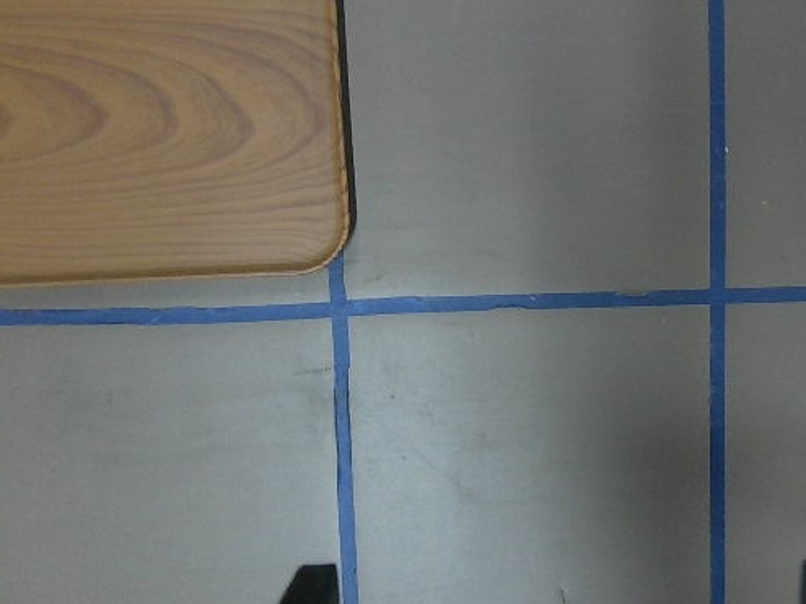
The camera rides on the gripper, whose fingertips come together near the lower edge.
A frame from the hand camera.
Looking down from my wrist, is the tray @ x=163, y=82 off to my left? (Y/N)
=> Y
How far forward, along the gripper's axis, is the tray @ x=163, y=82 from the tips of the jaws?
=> Approx. 321mm
